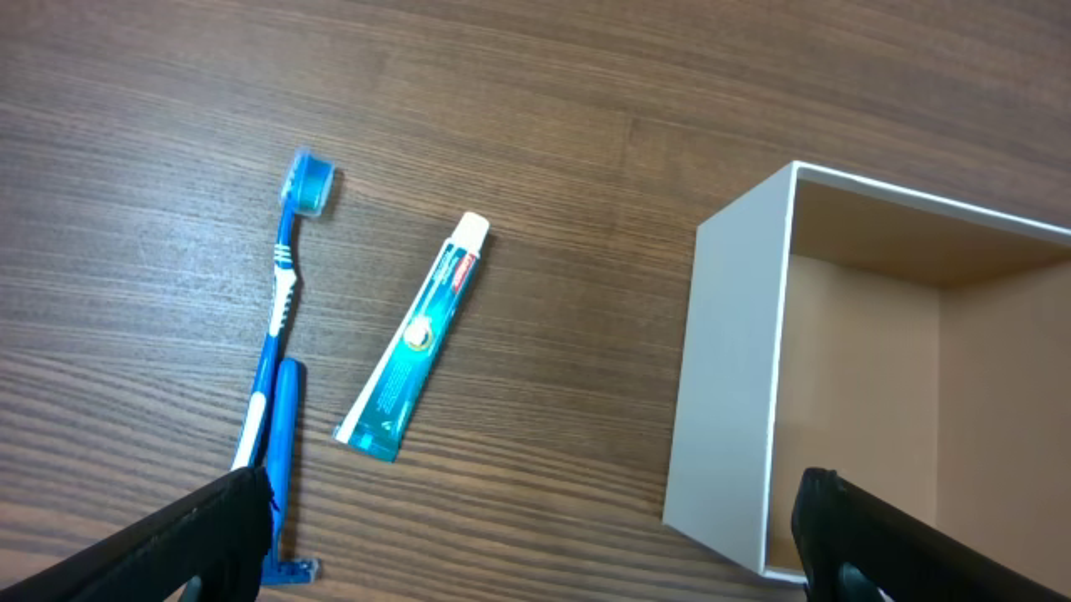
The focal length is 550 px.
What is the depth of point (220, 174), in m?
0.31
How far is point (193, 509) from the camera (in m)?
0.07
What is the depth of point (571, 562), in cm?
30.1
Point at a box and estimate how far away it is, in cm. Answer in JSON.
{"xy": [876, 368], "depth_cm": 35.3}
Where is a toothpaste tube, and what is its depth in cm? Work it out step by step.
Pixel: (370, 432)
Opposite edges: (361, 451), (479, 216)
Apparent size = sqrt((479 - 361)**2 + (451 - 216)**2) = 263 px
Real size ~ 14.4 cm
Depth = focal length * real size / apparent size = 550 * 14.4 / 263 = 30.1 cm
